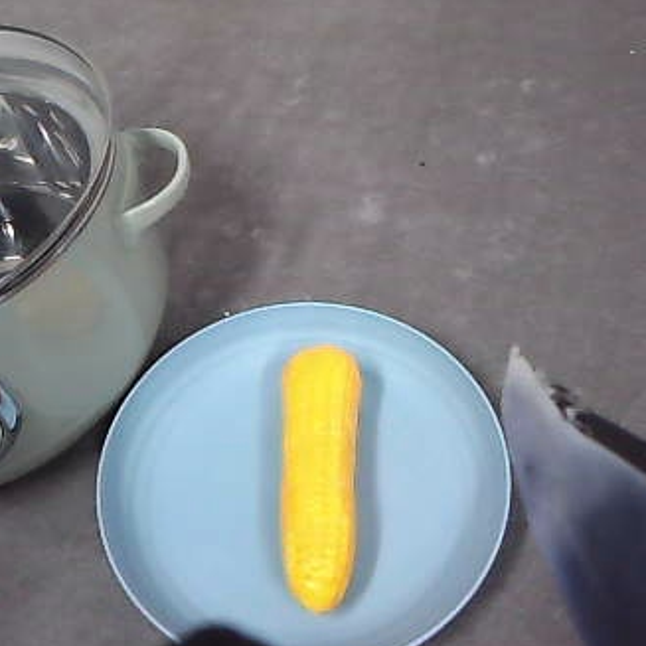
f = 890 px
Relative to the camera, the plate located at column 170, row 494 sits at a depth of 454 mm.
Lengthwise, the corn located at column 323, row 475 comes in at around 130 mm.
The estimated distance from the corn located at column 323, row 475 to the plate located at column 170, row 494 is 87 mm.
